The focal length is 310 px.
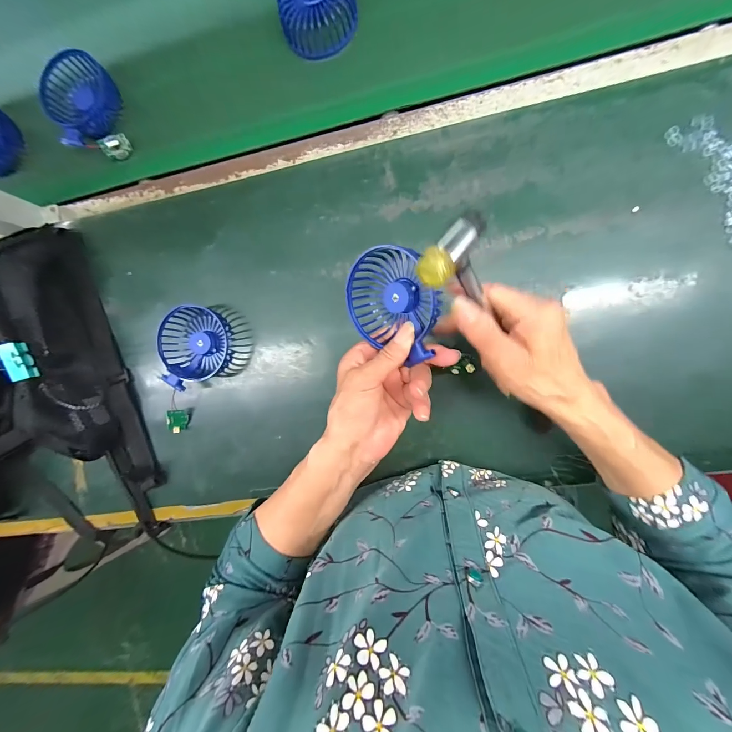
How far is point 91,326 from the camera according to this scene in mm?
407

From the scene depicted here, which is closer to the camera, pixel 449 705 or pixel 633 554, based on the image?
pixel 449 705

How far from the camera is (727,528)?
229 millimetres

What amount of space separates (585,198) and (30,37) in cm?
85.4

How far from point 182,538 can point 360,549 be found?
4.186ft

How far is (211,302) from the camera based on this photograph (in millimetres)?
393

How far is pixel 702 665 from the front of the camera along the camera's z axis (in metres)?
0.176

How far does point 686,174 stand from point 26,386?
738 millimetres

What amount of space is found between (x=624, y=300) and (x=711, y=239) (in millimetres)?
96

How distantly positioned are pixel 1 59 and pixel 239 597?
0.845 metres

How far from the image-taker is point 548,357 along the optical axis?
223 millimetres

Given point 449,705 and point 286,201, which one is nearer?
point 449,705

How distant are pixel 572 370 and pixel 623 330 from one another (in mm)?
163

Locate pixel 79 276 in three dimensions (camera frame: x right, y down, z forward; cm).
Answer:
(-36.7, -11.5, 39.7)

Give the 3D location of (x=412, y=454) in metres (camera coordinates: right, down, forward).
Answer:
(0.055, 0.104, 0.365)

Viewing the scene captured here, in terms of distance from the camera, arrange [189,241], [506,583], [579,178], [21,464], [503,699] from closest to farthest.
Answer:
[503,699] → [506,583] → [579,178] → [189,241] → [21,464]

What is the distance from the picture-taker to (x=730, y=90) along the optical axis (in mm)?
300

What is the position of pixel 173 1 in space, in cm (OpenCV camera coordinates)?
(-36.8, -69.6, 59.1)

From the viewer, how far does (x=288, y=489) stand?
29.0 centimetres

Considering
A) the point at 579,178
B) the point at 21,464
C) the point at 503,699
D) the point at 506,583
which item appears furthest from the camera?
the point at 21,464

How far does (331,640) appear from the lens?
20.8 centimetres

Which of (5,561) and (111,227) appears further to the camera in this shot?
(5,561)

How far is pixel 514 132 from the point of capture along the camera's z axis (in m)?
0.313
